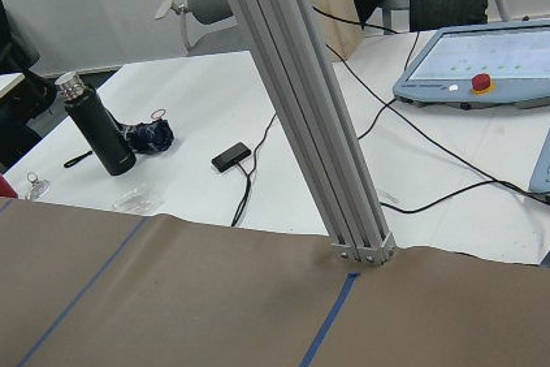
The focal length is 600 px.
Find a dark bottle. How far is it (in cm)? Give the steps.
Location: (86, 109)
Edge pixels: (63, 74), (127, 170)
Size in pixels = √((127 − 63)² + (170 − 74)²) = 115 px
True size ≈ 23.2 cm
Depth = focal length × true size / size in pixels = 600 × 23.2 / 115 = 121.0 cm
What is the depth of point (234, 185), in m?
1.117
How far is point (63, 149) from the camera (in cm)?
154.6
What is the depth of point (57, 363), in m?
0.777
